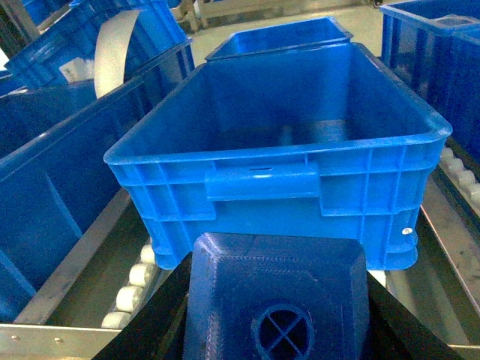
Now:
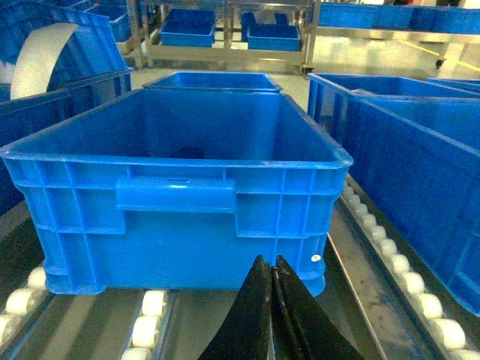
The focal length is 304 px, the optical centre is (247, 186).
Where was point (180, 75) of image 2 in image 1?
[238, 36]
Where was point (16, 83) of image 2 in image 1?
[98, 80]
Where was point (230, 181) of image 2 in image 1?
[313, 165]
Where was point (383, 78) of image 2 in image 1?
out of view
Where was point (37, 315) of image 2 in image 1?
[153, 285]
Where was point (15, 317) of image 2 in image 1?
[138, 288]
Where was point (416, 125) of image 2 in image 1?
out of view
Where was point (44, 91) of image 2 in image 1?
[122, 83]
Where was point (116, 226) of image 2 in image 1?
[207, 212]
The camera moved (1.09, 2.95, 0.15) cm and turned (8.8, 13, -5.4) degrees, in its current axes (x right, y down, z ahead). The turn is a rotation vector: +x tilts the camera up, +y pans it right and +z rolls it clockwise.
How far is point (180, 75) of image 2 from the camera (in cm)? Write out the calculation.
Same point in image 1: (238, 36)
Lens distortion: small
With the camera's turn undone = (238, 36) rotated by (-8.8, -13, 5.4) degrees = (182, 84)
Disparity in y = 84 - 75 = 9 px, too small to triangulate
Depth ≈ 101.8 cm
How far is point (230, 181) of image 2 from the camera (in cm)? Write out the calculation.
Same point in image 1: (313, 165)
Lens distortion: small
With the camera's turn undone = (313, 165) rotated by (-8.8, -13, 5.4) degrees = (243, 215)
Disparity in y = 215 - 181 = 34 px
Pixels from centre = 215 - 186 = 29 px
Depth = (focal length × move down - pixels from centre × move ahead) / disparity = (304 × 2.95 - 29 × 0.15) / 34 = (896.8 - 4.35) / 34 = 892.45 / 34 = 26.2 cm
